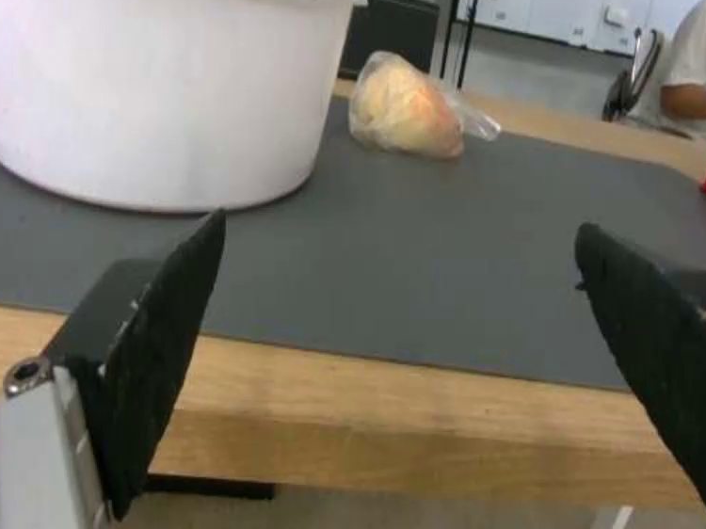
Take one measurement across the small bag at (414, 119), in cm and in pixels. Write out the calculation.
Physical span ≈ 10.6 cm
Edges: (354, 83), (463, 149)
Span in pixels = √((463 - 354)² + (149 - 83)²) = 127 px
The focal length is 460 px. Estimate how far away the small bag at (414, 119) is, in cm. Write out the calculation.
Distance from the camera = focal length × physical span / span in pixels = 460 × 10.6 / 127 = 38.4 cm
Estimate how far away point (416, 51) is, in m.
0.64
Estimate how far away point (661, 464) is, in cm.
17.2
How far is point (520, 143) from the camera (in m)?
0.51
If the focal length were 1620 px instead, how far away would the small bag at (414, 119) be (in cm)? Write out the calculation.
Distance from the camera = focal length × physical span / span in pixels = 1620 × 10.6 / 127 = 135.2 cm
